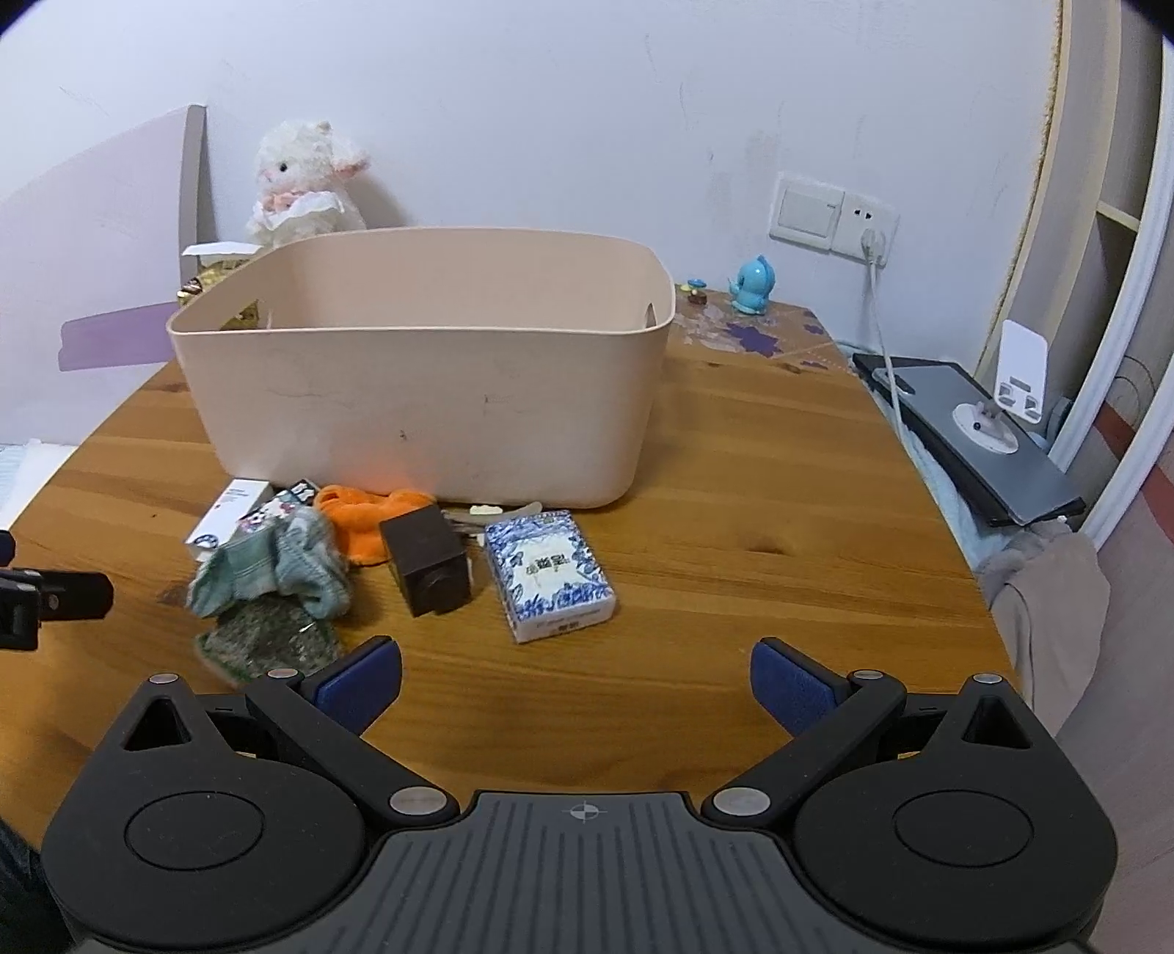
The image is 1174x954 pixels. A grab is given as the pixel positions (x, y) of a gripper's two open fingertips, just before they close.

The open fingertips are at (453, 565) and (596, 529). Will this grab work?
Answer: No

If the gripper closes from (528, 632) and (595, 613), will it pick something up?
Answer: No

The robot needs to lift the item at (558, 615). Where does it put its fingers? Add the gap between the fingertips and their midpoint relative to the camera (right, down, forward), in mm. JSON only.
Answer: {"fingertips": [[481, 651], [635, 590]], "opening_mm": 84, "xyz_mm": [-10, 49, 261]}

